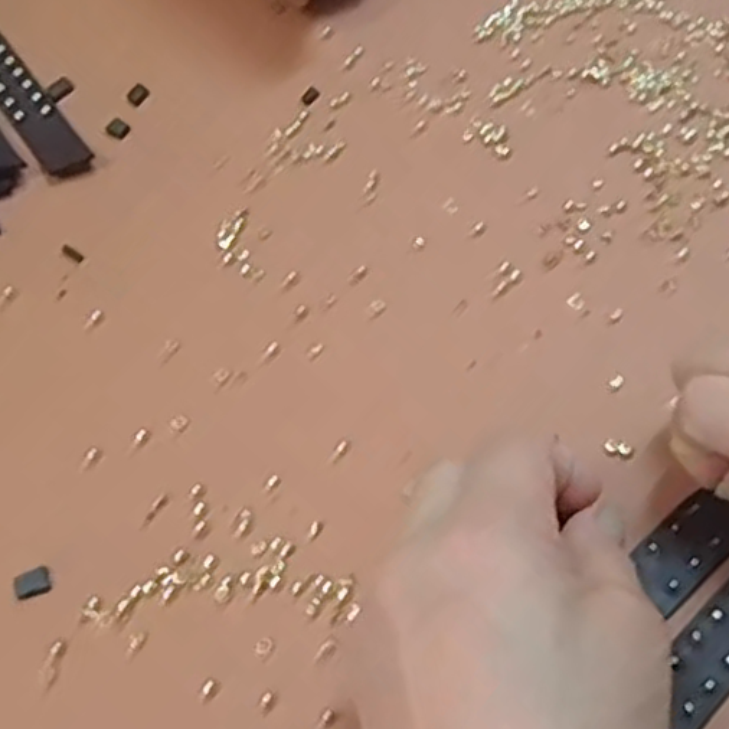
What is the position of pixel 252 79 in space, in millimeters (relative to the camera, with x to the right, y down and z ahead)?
(-48, -123, 408)

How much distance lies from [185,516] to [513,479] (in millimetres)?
122

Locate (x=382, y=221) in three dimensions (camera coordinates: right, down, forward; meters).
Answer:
(0.007, -0.055, 0.357)

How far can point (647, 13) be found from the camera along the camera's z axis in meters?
0.400

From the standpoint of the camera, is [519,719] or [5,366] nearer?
[519,719]

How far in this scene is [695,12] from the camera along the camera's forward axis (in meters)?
0.396

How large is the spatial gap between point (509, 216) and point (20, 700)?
22.7 centimetres

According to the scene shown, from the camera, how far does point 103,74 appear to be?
0.417 metres

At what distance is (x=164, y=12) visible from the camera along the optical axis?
43.7 centimetres

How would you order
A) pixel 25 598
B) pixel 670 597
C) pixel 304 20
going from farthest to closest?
pixel 304 20
pixel 25 598
pixel 670 597

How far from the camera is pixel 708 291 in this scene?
0.327m

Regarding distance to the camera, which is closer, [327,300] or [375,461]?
[375,461]

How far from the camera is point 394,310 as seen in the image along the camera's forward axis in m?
0.337

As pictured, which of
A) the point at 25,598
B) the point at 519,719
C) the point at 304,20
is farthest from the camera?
the point at 304,20

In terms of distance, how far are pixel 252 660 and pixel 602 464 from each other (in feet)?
0.400

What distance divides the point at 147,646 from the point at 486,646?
12.4cm

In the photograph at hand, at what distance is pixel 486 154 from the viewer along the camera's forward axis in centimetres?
37.0

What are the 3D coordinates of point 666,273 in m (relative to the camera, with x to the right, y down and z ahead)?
(0.109, -0.033, 0.332)

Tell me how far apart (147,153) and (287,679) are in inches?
8.75

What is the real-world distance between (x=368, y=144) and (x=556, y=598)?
0.740 feet

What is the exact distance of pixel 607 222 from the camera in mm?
345

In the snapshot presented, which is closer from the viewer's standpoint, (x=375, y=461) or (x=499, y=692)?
(x=499, y=692)

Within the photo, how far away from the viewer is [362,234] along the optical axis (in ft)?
1.166
